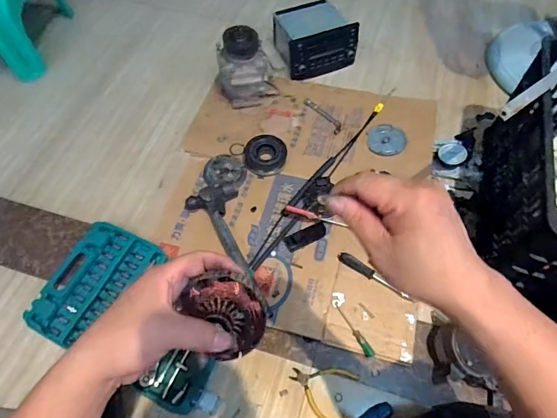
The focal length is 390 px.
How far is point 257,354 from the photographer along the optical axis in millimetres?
746

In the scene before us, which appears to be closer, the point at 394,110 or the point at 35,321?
the point at 35,321

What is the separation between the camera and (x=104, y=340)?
11.46 inches

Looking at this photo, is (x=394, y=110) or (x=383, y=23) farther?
(x=383, y=23)

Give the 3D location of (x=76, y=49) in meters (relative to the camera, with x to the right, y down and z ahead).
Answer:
(-0.689, -0.544, 1.326)

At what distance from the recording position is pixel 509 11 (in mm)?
1309

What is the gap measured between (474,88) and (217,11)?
89.0cm

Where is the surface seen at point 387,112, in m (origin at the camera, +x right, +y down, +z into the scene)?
(0.296, -0.263, 1.057)

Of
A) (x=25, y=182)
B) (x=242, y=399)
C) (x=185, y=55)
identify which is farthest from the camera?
(x=185, y=55)

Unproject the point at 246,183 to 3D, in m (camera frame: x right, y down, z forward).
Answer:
(-0.078, -0.062, 0.953)

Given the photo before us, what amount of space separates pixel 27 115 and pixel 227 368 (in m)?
0.965

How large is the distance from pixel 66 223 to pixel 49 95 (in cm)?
50.6

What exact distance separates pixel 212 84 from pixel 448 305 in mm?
1027

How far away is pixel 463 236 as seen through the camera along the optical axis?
0.890 ft

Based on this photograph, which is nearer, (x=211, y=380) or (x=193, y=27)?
(x=211, y=380)

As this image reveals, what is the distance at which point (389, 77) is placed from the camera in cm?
117.2

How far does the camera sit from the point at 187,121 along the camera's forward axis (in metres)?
1.082

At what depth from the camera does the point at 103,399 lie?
0.971 feet

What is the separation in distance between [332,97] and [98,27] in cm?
88.4

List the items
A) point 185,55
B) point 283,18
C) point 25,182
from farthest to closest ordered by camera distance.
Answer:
1. point 185,55
2. point 283,18
3. point 25,182

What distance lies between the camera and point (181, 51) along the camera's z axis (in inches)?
50.02

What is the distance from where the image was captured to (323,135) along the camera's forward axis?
3.383 feet

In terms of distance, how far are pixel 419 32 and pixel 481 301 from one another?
48.20 inches
